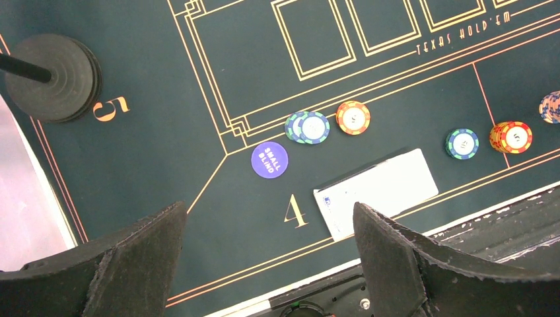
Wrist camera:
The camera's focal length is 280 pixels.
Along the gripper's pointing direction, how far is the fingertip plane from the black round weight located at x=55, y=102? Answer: 20.3 cm.
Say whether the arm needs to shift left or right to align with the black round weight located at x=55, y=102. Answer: Left.
